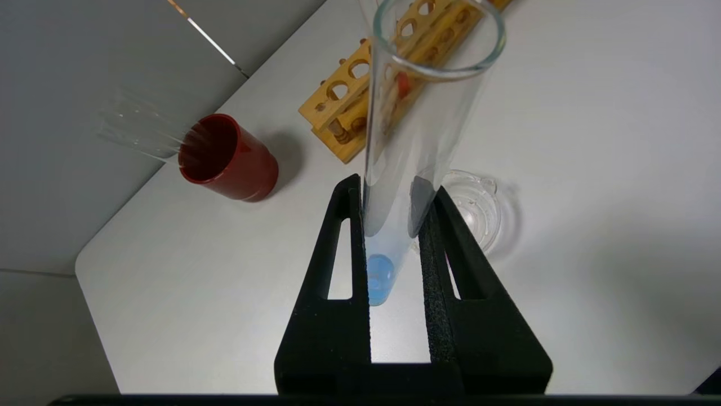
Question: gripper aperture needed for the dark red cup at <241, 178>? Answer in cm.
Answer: about 7.5 cm

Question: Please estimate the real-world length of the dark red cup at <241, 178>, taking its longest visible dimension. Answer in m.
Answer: about 0.111 m

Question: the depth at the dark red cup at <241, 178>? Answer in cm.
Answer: about 39.6 cm

